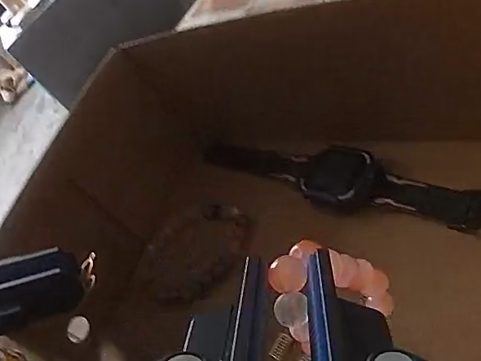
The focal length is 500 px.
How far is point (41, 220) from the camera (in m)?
0.305
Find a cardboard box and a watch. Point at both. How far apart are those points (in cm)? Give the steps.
Cardboard box: at (453, 83), depth ≈ 26.0 cm
Watch: at (340, 178), depth ≈ 30.8 cm
Gap in the image plane ≈ 7.9 cm
Depth gap = 30.8 − 26.0 = 4.8 cm
Straight-line distance = √(gap in the image plane² + depth gap²) = √(7.9² + 4.8²) = 9.2 cm
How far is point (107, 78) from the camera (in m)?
0.349
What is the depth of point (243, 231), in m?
0.338
